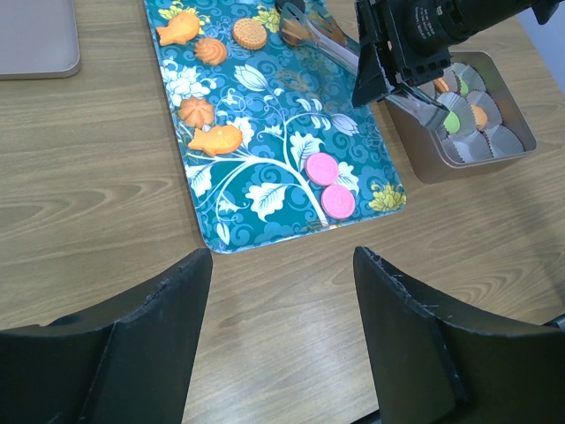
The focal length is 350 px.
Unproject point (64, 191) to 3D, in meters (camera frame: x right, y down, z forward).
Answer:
(-0.221, -0.023, 0.341)

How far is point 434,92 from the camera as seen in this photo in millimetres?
513

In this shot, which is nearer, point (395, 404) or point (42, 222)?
point (395, 404)

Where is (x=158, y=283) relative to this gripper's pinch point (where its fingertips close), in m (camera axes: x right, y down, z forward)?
(-0.035, 0.003, -0.049)

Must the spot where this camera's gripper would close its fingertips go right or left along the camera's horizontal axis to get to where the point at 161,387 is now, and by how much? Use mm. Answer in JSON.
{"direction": "left", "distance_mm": 31}

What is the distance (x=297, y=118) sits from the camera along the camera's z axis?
450mm

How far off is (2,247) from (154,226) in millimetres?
132

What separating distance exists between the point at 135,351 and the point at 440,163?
0.446 m

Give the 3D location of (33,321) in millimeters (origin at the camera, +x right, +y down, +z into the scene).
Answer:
(-221, 94, 298)

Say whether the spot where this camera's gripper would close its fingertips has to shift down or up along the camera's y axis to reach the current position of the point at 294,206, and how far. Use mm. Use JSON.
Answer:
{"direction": "up", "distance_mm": 28}

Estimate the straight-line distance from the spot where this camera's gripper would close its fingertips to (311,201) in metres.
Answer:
0.268

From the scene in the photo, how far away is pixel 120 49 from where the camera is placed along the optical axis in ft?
1.350

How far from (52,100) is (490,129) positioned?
58.8 centimetres

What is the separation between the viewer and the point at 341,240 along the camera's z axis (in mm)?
414

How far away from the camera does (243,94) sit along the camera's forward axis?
43.7 centimetres

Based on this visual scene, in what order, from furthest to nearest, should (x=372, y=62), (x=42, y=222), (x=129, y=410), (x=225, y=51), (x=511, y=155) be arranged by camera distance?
(x=511, y=155) → (x=225, y=51) → (x=372, y=62) → (x=42, y=222) → (x=129, y=410)

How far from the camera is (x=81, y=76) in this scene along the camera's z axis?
0.386 m

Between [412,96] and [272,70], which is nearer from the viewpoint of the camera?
[412,96]

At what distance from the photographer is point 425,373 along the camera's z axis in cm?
7.5

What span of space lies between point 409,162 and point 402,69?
0.180m

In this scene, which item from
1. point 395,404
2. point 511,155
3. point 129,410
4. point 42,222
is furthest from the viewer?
point 511,155

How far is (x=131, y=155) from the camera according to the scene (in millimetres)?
373

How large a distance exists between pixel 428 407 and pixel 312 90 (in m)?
0.452

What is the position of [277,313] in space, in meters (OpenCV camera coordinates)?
(-0.008, 0.104, 0.363)

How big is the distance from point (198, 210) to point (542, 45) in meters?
0.817

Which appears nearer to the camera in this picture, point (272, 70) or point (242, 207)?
point (242, 207)

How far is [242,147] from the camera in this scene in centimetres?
41.2
